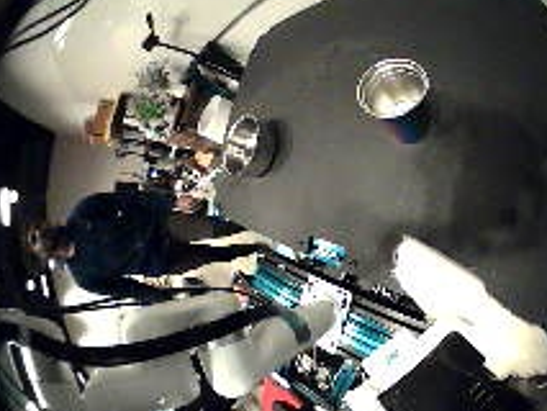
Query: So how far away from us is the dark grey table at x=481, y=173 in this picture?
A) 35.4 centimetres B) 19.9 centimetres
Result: B)
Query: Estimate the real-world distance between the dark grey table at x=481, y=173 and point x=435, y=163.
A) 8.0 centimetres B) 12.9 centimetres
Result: A)
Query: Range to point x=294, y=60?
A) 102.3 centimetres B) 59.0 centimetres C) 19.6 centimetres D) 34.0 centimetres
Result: B)
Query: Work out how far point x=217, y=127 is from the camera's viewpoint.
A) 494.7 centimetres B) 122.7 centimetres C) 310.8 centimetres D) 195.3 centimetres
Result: B)
